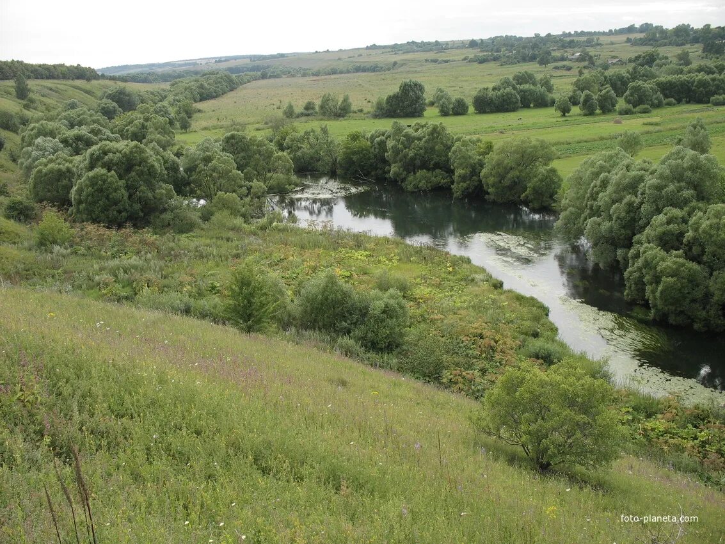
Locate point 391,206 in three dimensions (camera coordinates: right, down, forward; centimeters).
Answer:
(317, -722, 5494)

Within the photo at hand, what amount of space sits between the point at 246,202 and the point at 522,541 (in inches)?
1798

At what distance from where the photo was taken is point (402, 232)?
4541 cm

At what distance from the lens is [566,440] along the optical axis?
980cm

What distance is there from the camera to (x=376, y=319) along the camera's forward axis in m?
21.7

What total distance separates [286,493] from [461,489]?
2.72 metres

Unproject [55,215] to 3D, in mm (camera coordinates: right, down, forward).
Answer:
(-21411, -3948, 34812)

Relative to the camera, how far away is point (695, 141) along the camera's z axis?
42.8 meters

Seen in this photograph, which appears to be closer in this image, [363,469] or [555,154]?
[363,469]

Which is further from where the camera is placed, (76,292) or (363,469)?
(76,292)

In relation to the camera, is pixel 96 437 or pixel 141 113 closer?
pixel 96 437

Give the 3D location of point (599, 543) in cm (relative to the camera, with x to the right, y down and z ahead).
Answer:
(313, 359, 660)

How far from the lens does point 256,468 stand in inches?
290

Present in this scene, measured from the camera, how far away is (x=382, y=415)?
10.7 meters

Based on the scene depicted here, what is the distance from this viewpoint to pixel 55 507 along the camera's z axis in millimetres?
5691

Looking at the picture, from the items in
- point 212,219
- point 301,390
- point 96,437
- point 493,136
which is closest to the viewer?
point 96,437

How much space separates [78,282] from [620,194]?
108ft

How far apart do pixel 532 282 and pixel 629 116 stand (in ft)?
199

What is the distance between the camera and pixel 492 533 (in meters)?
6.46

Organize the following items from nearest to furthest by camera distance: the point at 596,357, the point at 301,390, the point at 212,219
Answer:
the point at 301,390 < the point at 596,357 < the point at 212,219

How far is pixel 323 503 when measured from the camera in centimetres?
660

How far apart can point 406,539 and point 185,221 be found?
40.0 meters

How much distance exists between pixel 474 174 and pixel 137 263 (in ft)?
121
